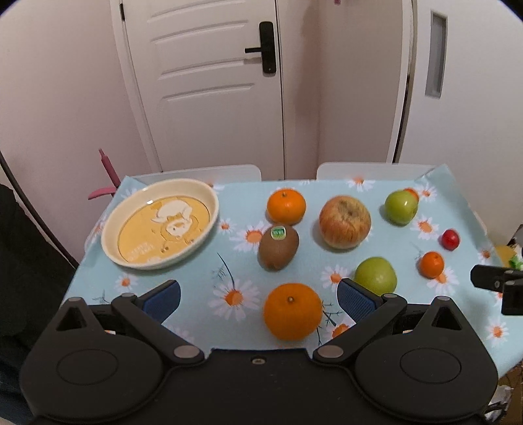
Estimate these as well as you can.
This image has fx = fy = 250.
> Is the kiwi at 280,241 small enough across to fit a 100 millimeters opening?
yes
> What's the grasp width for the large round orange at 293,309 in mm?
59
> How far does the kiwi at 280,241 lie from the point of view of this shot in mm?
303
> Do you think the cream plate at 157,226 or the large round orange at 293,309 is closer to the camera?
large round orange
